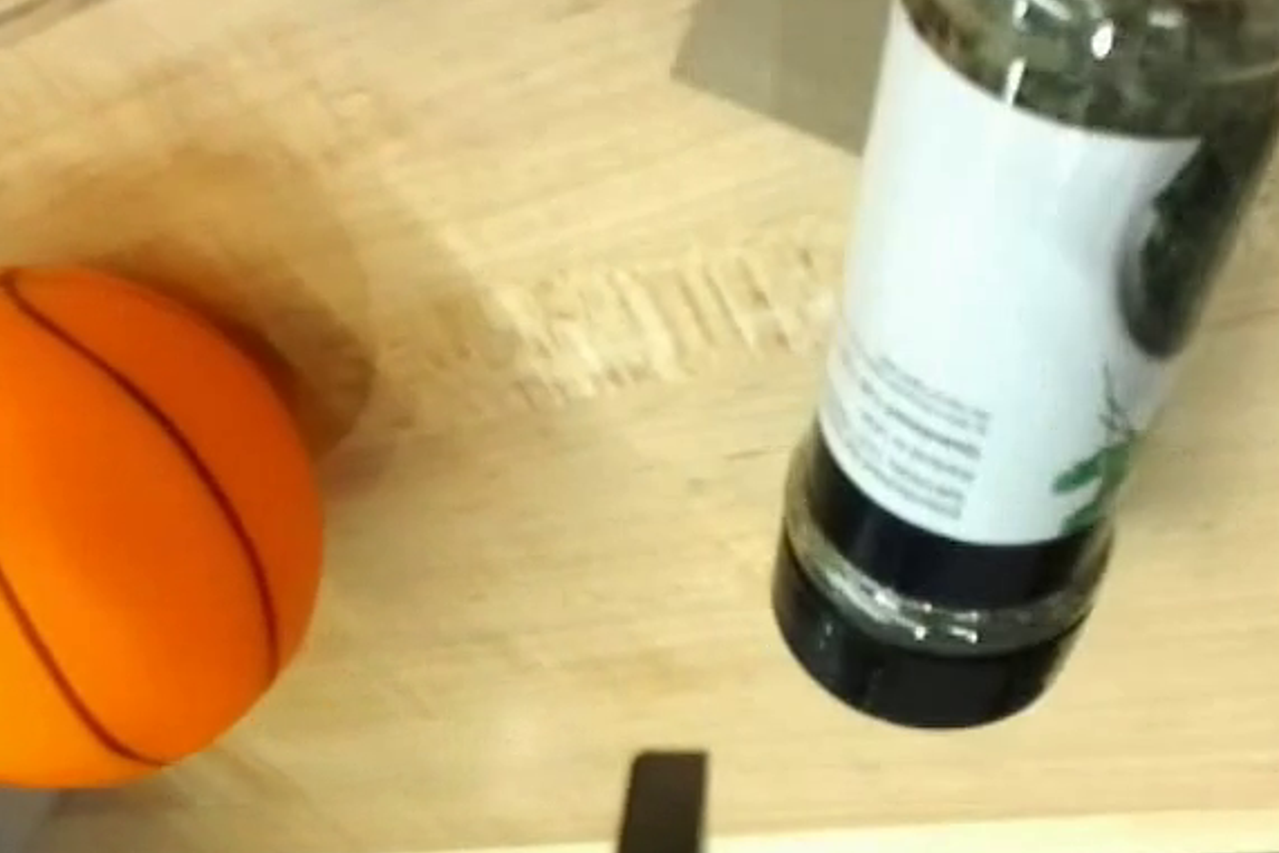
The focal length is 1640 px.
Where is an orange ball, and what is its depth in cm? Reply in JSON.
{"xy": [34, 531], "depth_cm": 23.8}
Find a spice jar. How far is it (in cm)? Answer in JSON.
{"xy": [1004, 285], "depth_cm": 17.8}
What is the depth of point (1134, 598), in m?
0.293
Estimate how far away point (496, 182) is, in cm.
25.5
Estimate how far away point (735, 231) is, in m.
0.250
